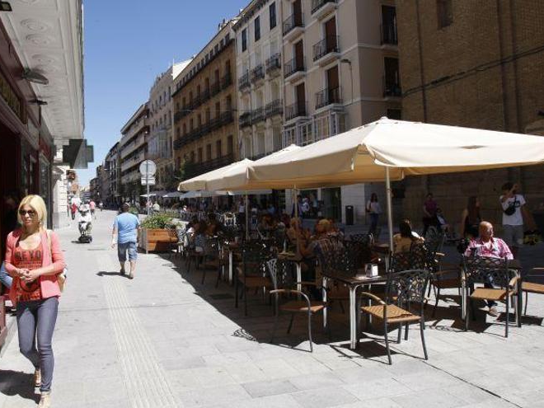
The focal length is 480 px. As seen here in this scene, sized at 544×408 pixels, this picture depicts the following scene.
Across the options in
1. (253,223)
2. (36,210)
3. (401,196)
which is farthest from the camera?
(401,196)

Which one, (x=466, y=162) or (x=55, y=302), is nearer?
(x=55, y=302)

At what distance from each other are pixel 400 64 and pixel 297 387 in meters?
18.8

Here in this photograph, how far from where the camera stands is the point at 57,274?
3658 millimetres

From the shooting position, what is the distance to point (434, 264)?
6093 mm

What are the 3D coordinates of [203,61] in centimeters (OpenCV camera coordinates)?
(-725, -1498, 5040)

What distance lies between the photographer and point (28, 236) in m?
3.63

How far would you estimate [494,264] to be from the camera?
5431 millimetres

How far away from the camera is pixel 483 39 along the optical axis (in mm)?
16506

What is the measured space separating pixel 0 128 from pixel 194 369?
4995mm

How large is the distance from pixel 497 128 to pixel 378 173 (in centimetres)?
958

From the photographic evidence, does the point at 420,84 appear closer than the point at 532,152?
No

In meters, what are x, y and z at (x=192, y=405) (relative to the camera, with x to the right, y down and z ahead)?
(-0.60, 1.50, 3.59)

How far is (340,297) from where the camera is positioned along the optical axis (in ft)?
18.5

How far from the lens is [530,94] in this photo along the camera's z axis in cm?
1502

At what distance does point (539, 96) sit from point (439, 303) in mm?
10649

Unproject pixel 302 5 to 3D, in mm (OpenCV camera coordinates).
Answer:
(1895, -12648, 30901)

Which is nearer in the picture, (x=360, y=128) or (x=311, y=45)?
(x=360, y=128)

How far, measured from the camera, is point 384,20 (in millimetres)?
26468

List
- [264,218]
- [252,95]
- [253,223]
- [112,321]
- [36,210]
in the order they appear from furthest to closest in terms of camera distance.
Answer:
[252,95] → [253,223] → [264,218] → [112,321] → [36,210]

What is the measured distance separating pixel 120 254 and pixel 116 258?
326 cm

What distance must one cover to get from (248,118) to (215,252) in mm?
30239

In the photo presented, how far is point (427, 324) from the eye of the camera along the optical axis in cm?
582
